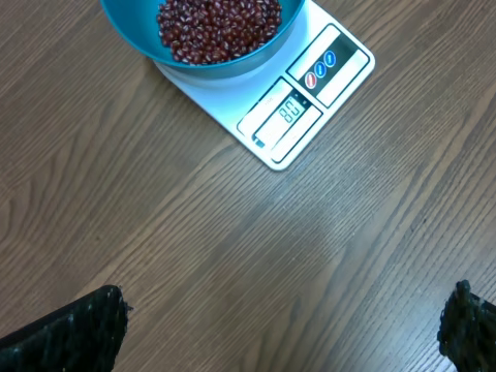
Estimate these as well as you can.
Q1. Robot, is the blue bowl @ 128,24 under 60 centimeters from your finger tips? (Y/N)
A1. Y

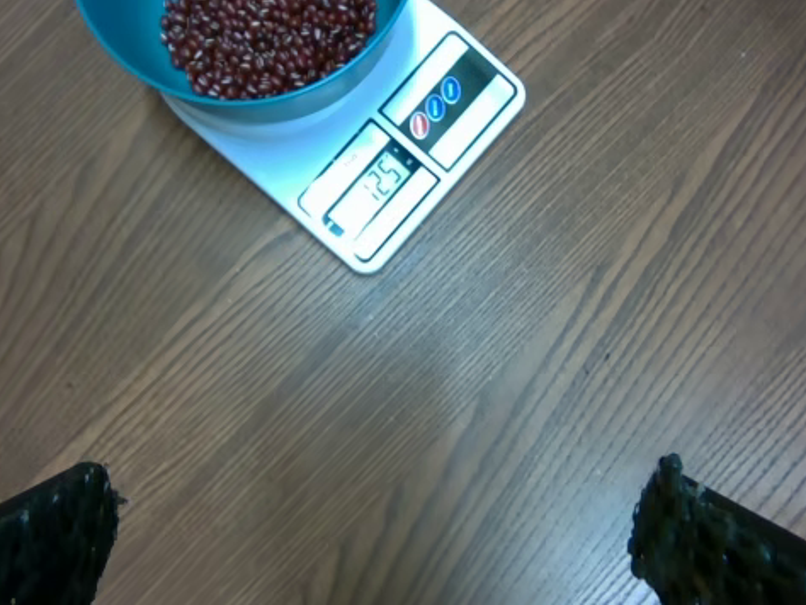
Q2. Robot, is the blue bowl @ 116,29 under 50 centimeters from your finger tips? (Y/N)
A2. Y

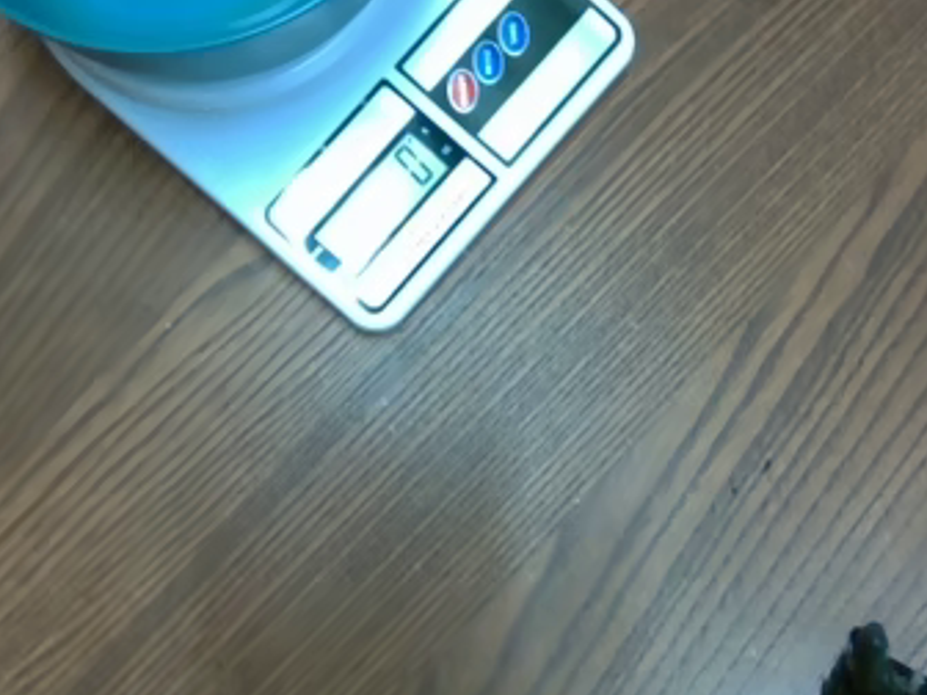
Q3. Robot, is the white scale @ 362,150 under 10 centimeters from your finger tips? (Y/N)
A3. N

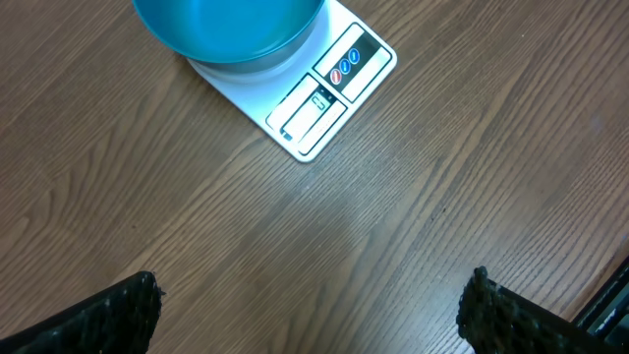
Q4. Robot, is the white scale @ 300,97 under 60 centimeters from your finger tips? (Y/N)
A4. Y

